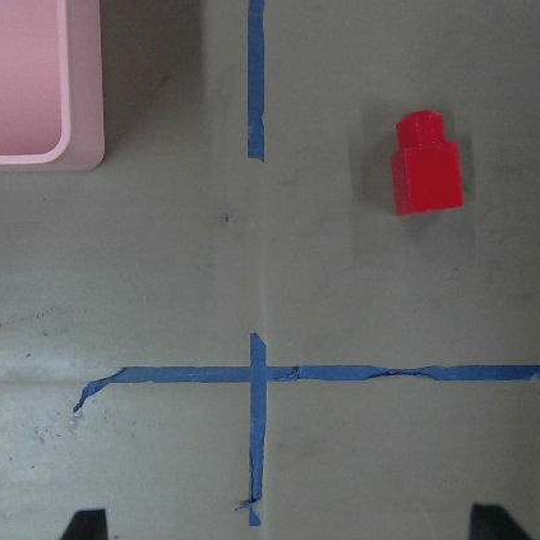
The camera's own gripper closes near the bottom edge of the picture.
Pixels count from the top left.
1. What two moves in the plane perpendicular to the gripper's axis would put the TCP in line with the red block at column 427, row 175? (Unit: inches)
right: 3.6; up: 4.4
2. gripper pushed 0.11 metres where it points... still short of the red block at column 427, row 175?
yes
